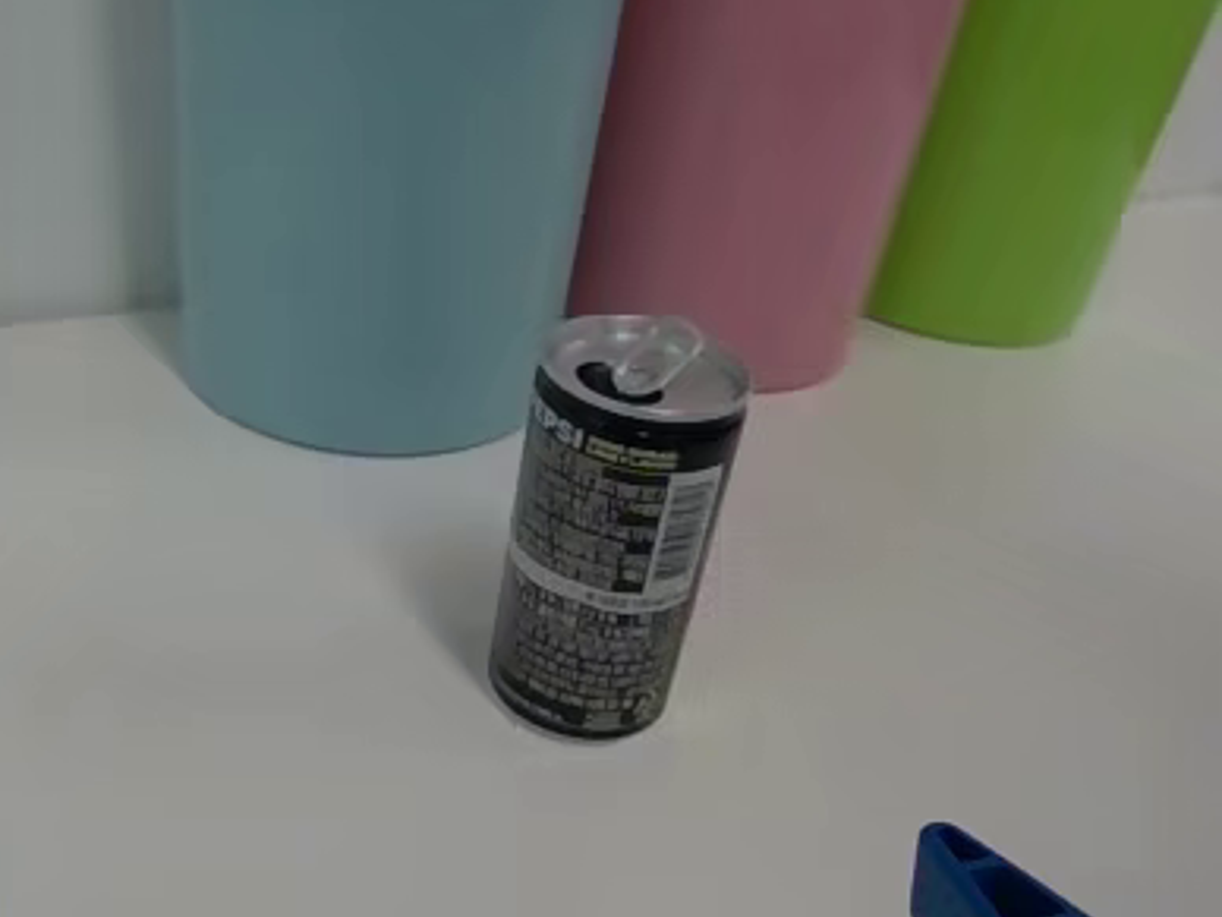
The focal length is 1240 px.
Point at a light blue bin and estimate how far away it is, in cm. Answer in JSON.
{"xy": [395, 29], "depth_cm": 36.9}
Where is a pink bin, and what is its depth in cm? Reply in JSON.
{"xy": [788, 17], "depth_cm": 44.2}
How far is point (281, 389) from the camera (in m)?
0.44
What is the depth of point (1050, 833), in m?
0.32
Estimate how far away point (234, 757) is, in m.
0.32
